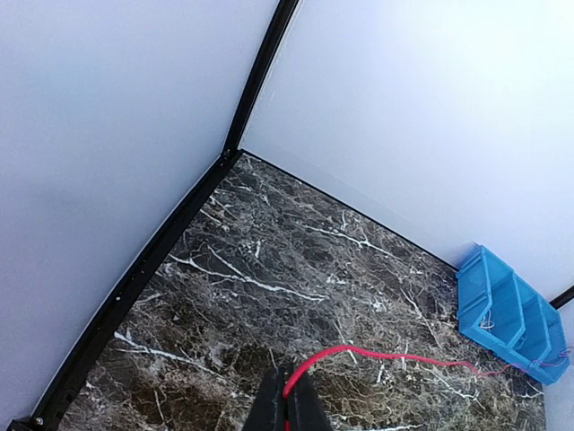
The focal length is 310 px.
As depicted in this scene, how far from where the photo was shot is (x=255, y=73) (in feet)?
2.011

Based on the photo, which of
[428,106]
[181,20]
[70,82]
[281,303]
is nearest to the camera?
[70,82]

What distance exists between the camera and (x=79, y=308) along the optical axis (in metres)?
0.324

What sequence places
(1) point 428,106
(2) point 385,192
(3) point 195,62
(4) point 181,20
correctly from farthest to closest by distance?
(2) point 385,192 → (1) point 428,106 → (3) point 195,62 → (4) point 181,20

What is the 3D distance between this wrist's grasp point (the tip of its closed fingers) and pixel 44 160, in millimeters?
215

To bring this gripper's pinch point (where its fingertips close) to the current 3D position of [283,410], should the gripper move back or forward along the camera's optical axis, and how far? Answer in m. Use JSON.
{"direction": "back", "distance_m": 0.019}

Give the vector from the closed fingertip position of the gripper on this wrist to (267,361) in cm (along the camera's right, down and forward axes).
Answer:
(-2.0, 16.3, 33.7)

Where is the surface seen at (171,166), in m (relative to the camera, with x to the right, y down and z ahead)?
(-0.168, -0.078, 0.457)

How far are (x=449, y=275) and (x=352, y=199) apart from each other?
34.6cm

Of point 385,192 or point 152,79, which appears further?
point 385,192

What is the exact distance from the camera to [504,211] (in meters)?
0.646

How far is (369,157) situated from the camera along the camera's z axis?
683 mm

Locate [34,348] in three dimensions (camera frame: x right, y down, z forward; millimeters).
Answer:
(-266, 143, 238)

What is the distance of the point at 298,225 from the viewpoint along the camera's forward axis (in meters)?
0.643

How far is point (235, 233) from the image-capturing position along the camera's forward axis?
56.5 centimetres

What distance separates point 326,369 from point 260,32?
2.013 ft

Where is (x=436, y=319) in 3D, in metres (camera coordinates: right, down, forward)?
(0.358, 0.234, 0.616)

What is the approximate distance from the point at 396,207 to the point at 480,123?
0.299 metres

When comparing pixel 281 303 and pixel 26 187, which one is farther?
pixel 281 303

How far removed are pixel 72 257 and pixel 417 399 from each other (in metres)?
0.592

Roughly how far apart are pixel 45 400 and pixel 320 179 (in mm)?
717

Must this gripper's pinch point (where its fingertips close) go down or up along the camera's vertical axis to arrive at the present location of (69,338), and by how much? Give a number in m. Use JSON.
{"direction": "down", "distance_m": 0.105}

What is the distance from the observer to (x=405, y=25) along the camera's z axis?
0.479 m

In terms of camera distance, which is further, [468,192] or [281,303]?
[468,192]

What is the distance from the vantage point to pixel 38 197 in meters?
0.185

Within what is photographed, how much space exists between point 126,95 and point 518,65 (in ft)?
2.242

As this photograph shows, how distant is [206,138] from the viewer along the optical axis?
571 millimetres
